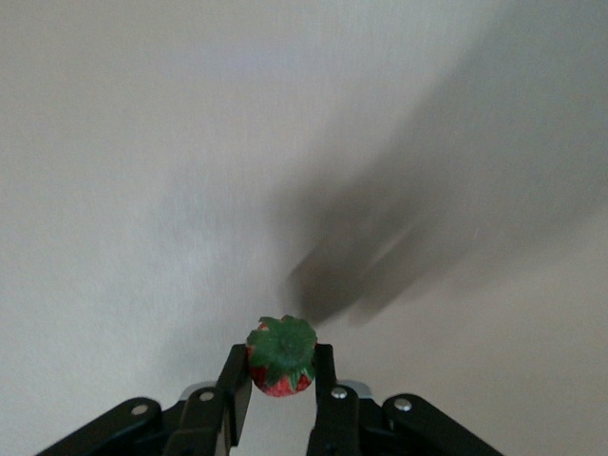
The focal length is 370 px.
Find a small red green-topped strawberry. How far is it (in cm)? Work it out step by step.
Location: (281, 344)
Edge pixels: (281, 318), (281, 396)
Size in pixels = 396 - 318 = 78 px
Real size ≈ 3.0 cm
Depth = focal length · real size / size in pixels = 370 · 3.0 / 78 = 14.2 cm
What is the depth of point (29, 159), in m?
0.178
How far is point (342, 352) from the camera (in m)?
0.196
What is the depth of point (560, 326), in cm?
18.0
